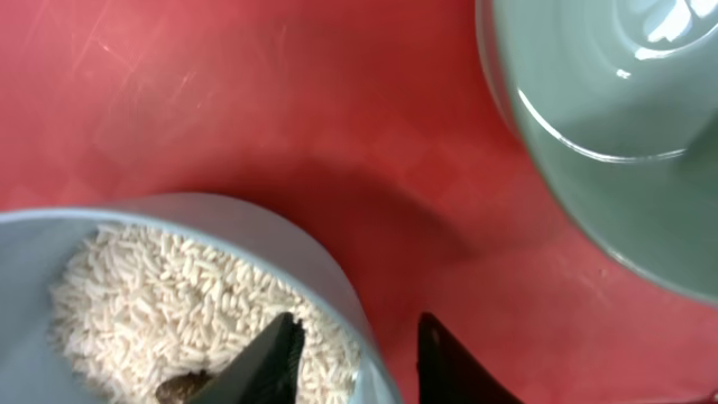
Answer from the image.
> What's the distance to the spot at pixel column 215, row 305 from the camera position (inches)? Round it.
4
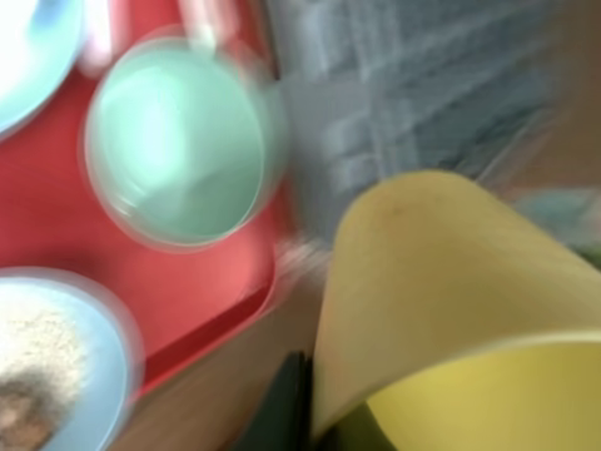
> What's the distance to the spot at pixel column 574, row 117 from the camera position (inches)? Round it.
29
